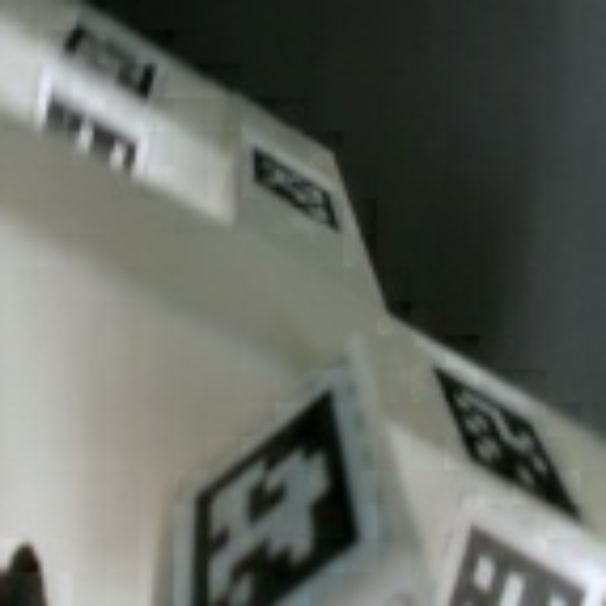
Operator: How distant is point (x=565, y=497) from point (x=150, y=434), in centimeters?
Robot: Estimated: 6.5 cm.
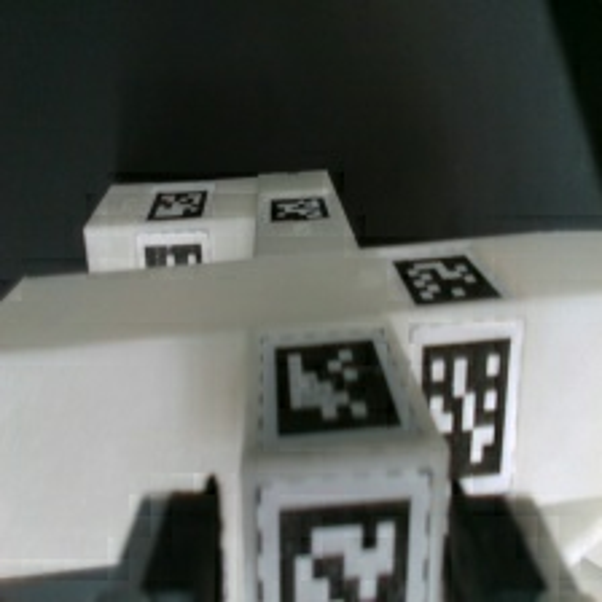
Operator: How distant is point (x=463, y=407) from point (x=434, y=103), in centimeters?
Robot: Estimated: 10.4 cm.
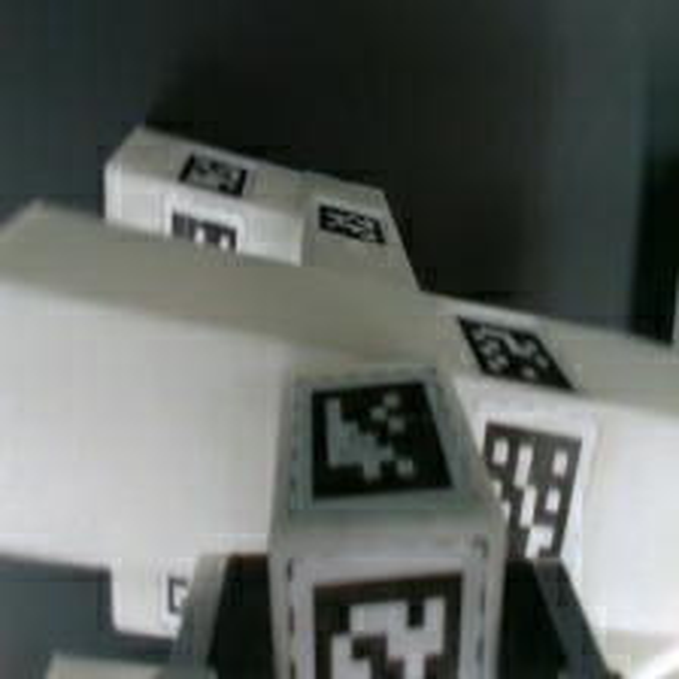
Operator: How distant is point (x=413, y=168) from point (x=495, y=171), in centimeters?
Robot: Estimated: 3.2 cm.
